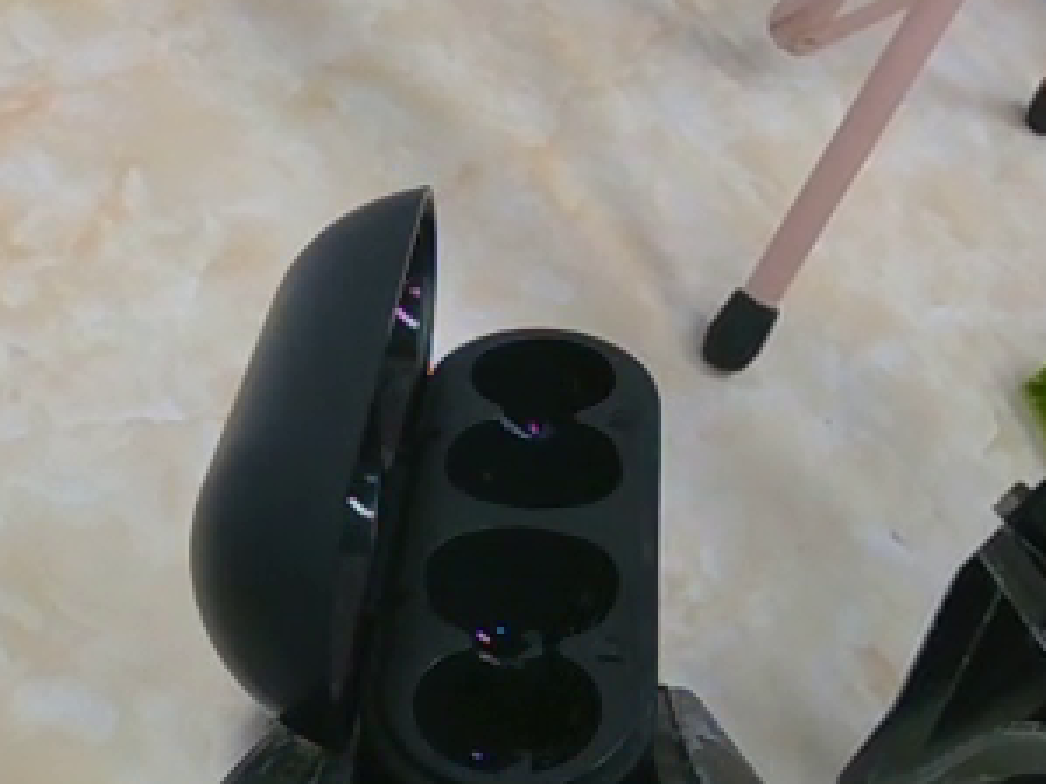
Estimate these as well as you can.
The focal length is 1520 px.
Q1. Tell me if the lid would slide into a 0.03 metres opening without touching the sides.
A1. yep

